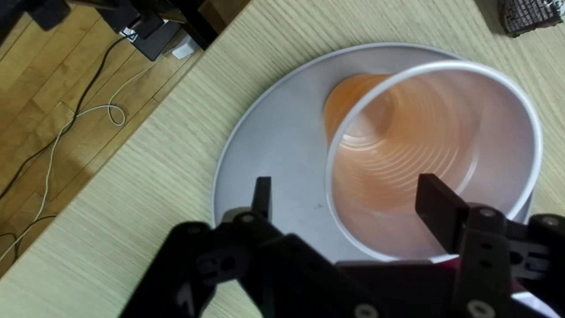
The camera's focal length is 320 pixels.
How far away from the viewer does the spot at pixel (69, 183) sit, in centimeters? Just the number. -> 104
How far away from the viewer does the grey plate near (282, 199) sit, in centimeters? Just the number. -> 27
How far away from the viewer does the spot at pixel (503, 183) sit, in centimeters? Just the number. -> 17
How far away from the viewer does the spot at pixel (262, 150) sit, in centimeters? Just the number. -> 25
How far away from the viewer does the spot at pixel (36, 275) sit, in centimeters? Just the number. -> 29
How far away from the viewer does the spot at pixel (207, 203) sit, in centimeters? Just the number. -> 27
